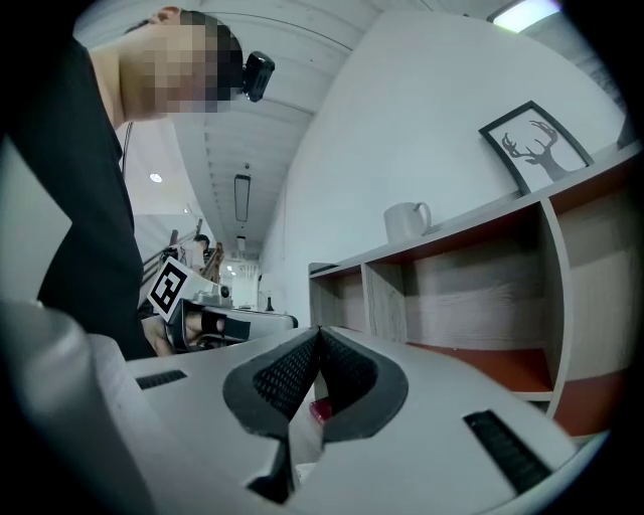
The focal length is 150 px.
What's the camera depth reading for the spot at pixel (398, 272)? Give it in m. approx. 0.37 m
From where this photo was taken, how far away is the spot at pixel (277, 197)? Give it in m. approx. 2.59 m
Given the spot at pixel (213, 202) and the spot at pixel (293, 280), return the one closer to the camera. the spot at pixel (293, 280)
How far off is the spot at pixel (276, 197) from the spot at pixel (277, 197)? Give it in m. approx. 0.02 m
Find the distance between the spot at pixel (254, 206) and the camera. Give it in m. approx. 2.76 m
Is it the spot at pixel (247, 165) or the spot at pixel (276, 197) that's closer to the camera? the spot at pixel (247, 165)
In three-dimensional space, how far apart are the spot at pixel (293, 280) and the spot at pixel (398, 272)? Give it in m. approx. 0.98 m
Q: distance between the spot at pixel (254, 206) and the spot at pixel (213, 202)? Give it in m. approx. 0.78 m
